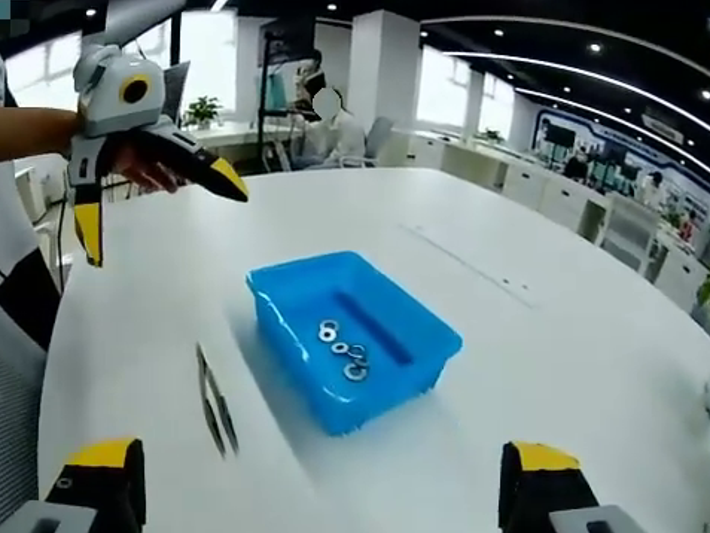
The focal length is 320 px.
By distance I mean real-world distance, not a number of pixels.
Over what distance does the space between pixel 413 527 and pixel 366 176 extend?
0.907m

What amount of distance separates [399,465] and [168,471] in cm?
16.2

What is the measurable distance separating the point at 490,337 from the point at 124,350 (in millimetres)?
387

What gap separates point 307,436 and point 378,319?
0.473 feet

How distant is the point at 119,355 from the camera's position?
232 mm

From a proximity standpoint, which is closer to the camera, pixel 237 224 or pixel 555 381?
pixel 555 381

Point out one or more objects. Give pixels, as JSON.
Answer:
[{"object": "container", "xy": [405, 365]}]

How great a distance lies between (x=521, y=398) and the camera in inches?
9.82

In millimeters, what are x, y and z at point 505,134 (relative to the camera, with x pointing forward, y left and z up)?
(5359, -2984, 2662)

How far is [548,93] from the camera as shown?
15.645 feet

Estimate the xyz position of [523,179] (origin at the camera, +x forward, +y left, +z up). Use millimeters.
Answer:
(2283, -1393, 750)

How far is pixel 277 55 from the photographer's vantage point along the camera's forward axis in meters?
1.687

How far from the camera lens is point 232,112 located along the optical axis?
3487mm

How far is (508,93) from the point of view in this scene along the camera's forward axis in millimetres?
4967

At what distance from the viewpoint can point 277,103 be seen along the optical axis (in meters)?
1.869

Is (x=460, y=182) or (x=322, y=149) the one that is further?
(x=322, y=149)

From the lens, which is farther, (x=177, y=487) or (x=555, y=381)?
(x=555, y=381)

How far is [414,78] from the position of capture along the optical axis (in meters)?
4.049
